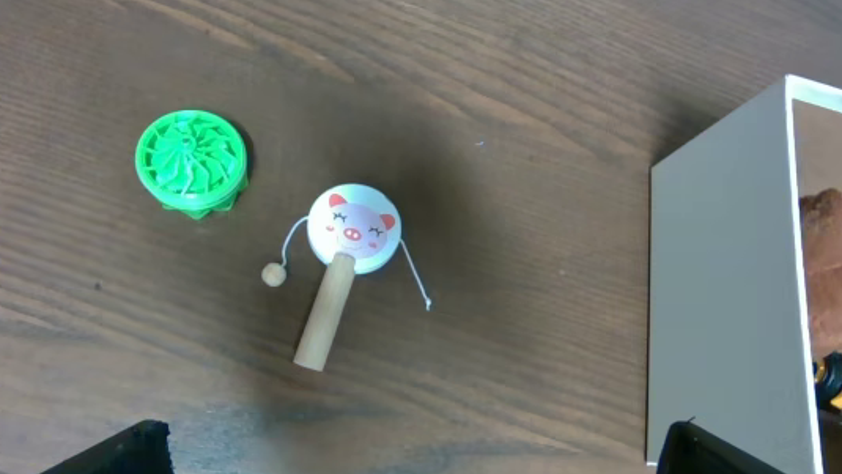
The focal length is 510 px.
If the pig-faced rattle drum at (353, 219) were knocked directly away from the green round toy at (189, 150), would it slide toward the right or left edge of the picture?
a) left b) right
b)
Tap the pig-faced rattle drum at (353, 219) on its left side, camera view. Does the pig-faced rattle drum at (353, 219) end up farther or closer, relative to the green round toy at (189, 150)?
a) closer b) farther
b)
